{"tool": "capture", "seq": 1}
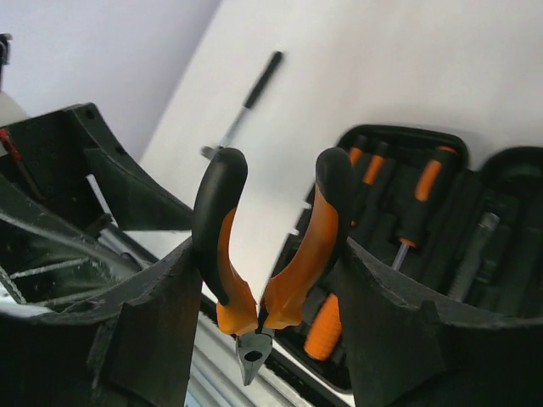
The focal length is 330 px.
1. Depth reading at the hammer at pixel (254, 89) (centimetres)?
55.1 centimetres
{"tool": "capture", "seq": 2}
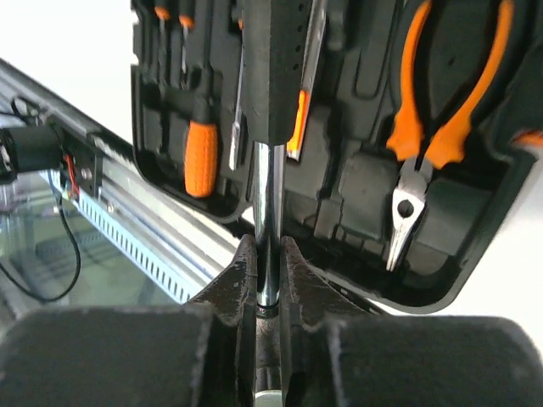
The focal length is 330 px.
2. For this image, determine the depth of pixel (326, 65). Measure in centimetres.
20.9 centimetres
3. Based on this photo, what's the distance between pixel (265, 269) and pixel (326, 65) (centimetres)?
14.5 centimetres
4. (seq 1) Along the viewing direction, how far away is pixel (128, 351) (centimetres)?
6.3 centimetres
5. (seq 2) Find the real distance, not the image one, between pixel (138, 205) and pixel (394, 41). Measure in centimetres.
33.0 centimetres
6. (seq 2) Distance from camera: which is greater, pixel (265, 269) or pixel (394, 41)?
Pixel (394, 41)
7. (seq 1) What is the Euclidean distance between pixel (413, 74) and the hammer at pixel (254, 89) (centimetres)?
25.8 centimetres
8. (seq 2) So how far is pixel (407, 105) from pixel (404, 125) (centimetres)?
1.0 centimetres
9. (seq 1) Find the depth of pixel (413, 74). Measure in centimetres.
38.7 centimetres
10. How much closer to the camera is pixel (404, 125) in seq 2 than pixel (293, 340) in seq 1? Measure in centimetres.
16.2 centimetres
